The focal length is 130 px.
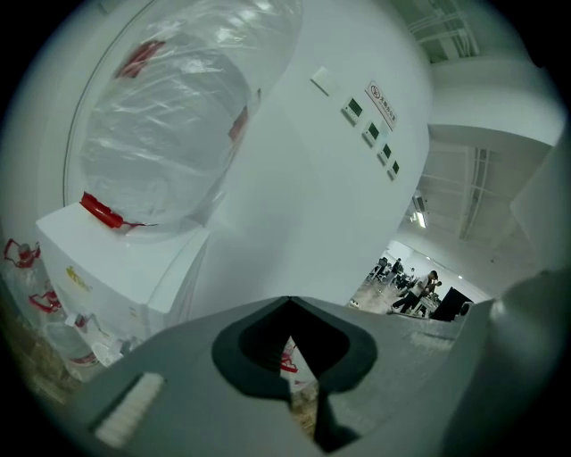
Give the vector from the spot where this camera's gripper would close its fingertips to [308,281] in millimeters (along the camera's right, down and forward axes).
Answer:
(89, 188, 483)

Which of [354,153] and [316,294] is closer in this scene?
[354,153]

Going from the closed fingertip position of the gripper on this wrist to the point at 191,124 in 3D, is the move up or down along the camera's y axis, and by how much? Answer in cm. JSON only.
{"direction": "up", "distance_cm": 17.0}

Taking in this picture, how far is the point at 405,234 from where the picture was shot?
4104mm

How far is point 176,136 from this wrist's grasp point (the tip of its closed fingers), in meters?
0.201

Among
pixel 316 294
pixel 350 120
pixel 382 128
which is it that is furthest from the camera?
pixel 316 294

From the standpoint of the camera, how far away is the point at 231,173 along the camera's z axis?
32.8 centimetres

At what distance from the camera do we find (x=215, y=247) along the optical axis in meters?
0.382

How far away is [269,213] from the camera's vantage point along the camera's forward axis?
1.345 feet

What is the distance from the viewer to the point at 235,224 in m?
0.382

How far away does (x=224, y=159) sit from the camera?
205 millimetres

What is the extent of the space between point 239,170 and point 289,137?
0.565 ft

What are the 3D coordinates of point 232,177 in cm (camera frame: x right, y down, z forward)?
(-14.6, -14.0, 33.2)

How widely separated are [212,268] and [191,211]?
242 mm

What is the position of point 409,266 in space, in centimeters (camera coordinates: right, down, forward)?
(440.7, 134.1, 379.4)

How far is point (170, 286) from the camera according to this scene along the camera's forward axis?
5.46 inches

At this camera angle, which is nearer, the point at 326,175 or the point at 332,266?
the point at 326,175

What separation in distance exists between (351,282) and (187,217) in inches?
34.54

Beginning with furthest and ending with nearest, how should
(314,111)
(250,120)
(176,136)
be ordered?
(314,111) → (250,120) → (176,136)

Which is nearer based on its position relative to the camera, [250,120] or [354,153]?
[250,120]

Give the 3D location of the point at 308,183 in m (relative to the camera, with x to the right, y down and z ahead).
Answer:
(0.068, -0.149, 0.420)

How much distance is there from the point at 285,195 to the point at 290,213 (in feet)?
0.210

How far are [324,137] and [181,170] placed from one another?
417mm

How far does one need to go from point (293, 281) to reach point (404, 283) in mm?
5212

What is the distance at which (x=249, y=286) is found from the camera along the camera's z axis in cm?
48.4

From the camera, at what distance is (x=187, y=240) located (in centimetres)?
24.0

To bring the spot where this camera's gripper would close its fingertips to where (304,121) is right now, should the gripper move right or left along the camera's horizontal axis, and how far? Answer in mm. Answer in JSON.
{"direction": "right", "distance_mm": 45}
